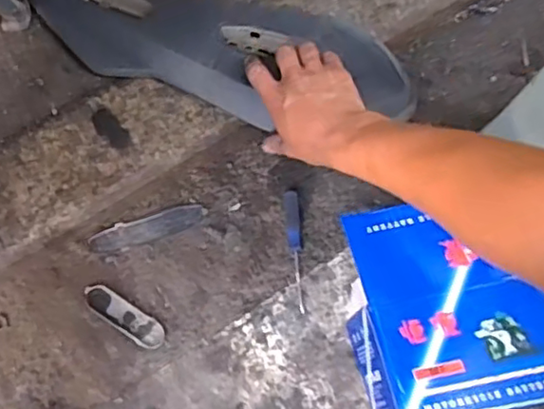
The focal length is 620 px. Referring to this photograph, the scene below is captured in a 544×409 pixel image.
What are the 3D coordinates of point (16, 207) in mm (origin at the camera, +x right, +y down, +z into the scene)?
(-263, 4, 612)

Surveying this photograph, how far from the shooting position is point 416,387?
54.8 cm

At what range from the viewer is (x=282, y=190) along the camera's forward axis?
69.4 cm

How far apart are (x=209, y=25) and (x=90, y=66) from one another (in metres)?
0.139

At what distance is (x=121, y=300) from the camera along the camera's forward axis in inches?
25.27

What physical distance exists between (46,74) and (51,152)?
95 millimetres

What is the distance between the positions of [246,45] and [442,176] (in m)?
0.323

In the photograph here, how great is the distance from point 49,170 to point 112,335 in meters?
0.182

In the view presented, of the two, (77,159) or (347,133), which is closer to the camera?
(347,133)

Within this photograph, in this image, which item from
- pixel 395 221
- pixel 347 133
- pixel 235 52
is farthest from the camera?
pixel 235 52

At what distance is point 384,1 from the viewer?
28.06 inches

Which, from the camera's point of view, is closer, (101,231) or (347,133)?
(347,133)

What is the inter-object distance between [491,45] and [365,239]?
1.054 feet

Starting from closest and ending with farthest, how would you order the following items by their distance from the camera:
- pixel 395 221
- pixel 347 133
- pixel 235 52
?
pixel 347 133 < pixel 395 221 < pixel 235 52

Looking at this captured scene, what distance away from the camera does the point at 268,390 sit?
0.626 metres

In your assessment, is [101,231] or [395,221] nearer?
[395,221]

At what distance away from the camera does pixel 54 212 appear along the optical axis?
2.020 ft

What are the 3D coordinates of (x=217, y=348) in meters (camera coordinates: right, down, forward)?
(-0.056, 0.143, 0.634)

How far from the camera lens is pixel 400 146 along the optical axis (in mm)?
464

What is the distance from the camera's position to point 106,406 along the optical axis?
1.995ft

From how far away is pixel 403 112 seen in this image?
0.703 metres

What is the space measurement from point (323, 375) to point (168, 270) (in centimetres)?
18.6

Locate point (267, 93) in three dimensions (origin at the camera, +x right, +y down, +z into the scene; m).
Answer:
(-0.006, -0.108, 0.597)
